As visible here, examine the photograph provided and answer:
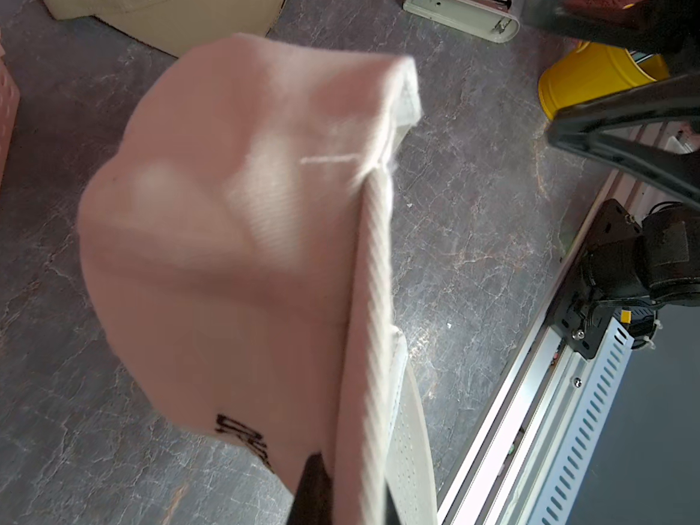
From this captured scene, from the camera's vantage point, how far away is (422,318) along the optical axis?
16.45 inches

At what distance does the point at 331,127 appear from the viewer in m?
0.080

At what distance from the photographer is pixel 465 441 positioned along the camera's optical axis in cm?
41.2

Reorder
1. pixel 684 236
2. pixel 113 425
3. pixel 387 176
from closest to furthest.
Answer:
pixel 387 176 < pixel 113 425 < pixel 684 236

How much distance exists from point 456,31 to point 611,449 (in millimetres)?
498

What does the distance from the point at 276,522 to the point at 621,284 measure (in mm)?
411

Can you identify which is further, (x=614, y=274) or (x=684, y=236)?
(x=614, y=274)

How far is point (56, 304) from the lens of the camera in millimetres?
307

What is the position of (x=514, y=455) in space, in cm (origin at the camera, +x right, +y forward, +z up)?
(16.8, 43.0, -18.5)

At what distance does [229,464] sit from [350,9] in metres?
0.454

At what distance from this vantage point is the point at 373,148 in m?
0.075

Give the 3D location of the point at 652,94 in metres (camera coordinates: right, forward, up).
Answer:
(0.101, 0.136, 0.053)

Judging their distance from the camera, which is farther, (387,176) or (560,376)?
(560,376)

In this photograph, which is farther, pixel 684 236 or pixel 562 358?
pixel 562 358

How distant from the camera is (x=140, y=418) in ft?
1.034

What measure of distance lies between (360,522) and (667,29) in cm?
23.4

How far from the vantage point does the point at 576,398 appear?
0.465 metres

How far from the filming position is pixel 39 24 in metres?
0.336

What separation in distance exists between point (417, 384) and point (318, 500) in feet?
1.132

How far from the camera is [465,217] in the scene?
46.0cm

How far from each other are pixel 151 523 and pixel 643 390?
0.539 meters

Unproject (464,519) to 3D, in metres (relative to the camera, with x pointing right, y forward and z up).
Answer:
(0.107, 0.397, -0.227)

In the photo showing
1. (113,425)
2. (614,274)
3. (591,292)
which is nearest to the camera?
(113,425)
